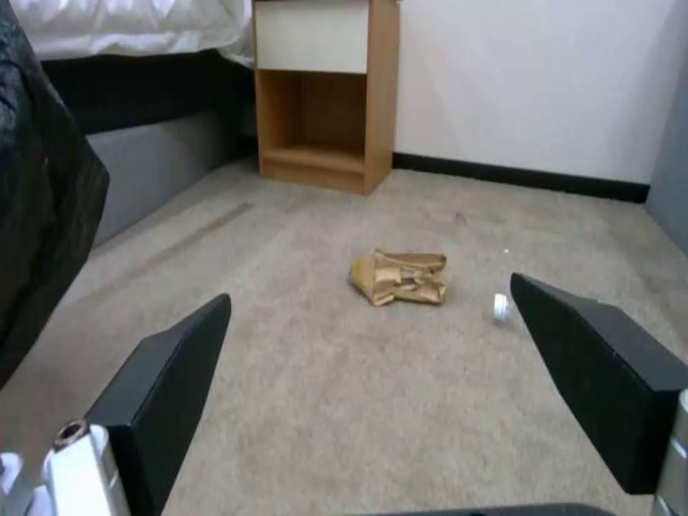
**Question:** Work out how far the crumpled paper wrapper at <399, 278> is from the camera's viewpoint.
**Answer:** 64.1 cm or so.

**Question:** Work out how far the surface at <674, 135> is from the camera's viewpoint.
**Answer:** 95.8 cm or so.

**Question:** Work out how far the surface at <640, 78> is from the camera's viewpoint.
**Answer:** 103.1 cm or so.

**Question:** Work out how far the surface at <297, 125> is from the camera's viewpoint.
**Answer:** 137.3 cm or so.

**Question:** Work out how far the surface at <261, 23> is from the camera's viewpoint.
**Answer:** 106.3 cm or so.

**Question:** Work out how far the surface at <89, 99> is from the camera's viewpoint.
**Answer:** 73.4 cm or so.

